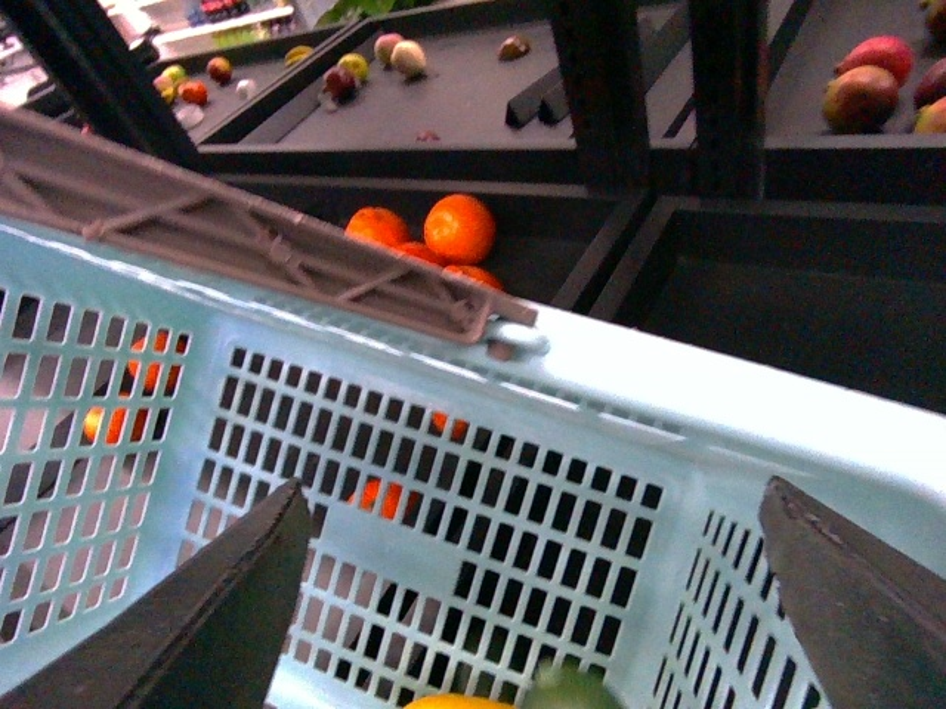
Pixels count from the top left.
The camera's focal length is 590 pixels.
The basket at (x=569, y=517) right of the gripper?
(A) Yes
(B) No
(A) Yes
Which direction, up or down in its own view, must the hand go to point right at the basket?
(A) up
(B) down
(B) down
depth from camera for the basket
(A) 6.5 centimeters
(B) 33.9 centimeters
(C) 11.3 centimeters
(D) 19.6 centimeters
(B) 33.9 centimeters
